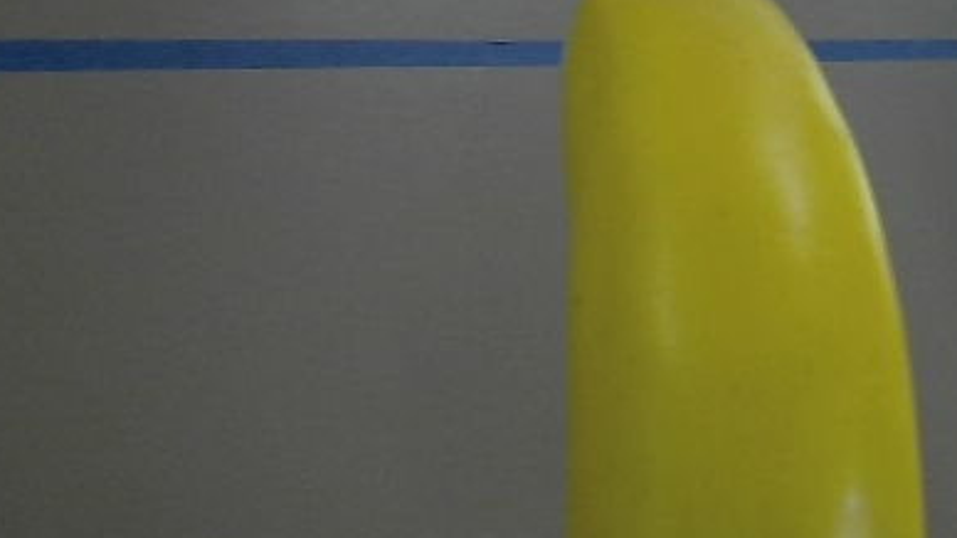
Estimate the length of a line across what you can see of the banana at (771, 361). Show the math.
True span ≈ 4.3 cm
Edge pixels: (570, 361), (906, 361)
Span in pixels = 906 − 570 = 336 px
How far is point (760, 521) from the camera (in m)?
0.128
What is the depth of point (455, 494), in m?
0.360
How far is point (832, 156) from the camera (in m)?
0.154
